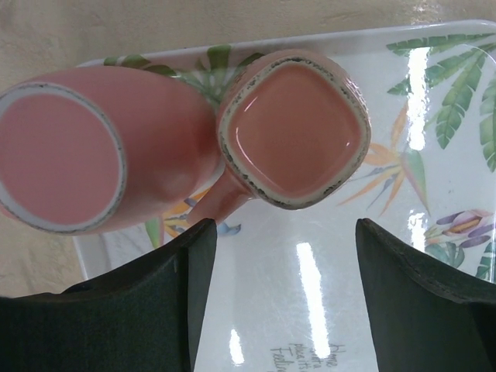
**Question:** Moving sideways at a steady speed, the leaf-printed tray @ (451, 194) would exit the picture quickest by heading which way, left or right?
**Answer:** right

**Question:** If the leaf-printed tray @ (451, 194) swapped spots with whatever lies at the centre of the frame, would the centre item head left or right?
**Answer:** right

